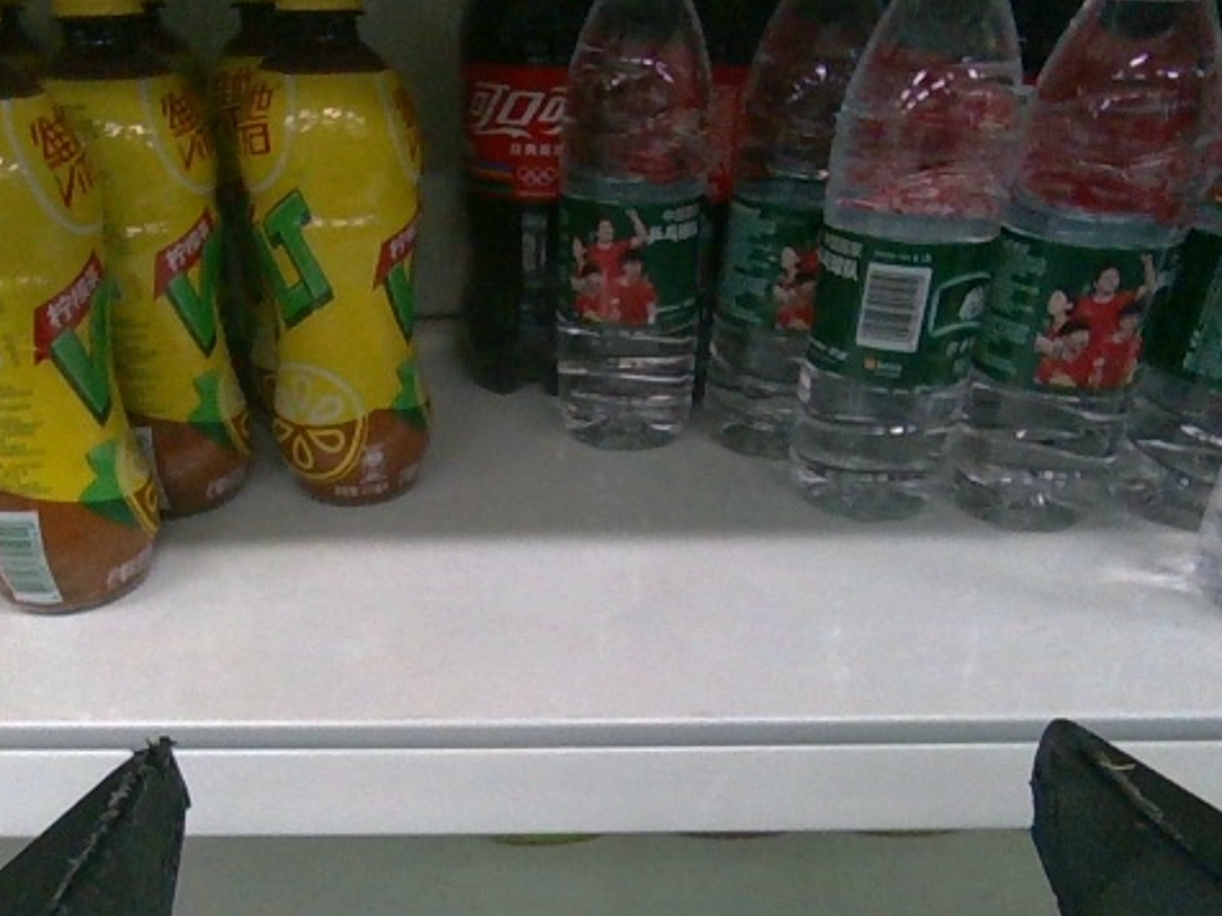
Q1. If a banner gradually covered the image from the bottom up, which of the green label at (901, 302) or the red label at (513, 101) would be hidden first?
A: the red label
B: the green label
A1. B

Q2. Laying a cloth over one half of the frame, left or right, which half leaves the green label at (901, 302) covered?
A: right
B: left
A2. A

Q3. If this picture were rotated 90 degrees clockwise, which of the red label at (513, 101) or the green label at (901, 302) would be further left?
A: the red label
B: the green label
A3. B

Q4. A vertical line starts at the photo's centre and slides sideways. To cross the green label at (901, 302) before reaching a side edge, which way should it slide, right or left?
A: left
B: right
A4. B

